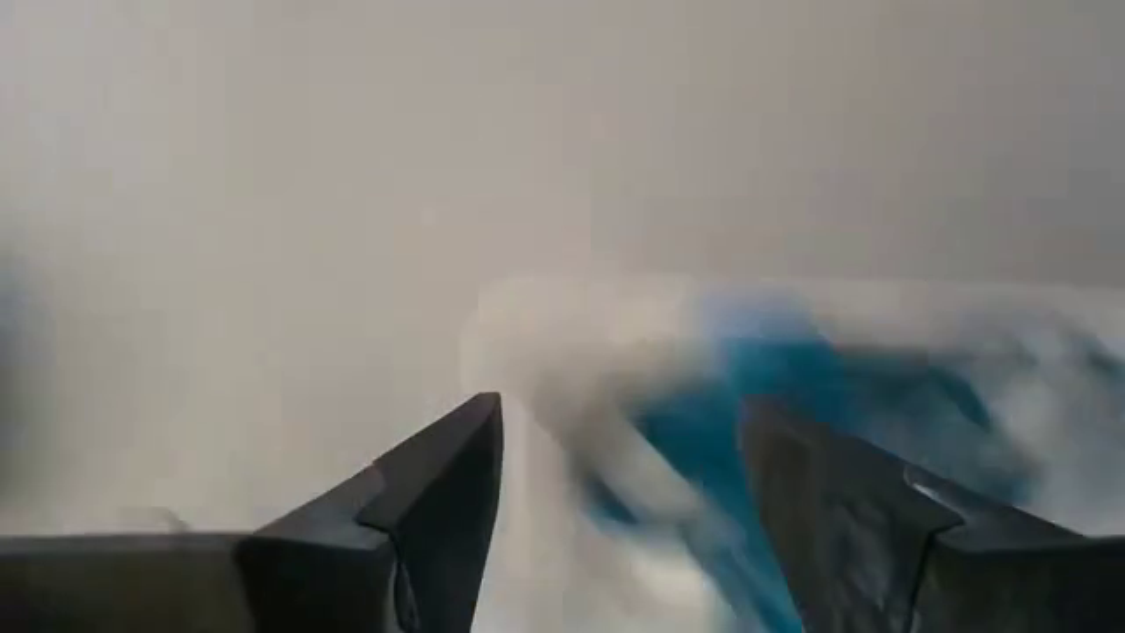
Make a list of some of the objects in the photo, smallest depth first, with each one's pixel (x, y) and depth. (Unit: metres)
1. blue cloth: [916, 408]; 0.206 m
2. white plastic bin: [549, 572]; 0.254 m

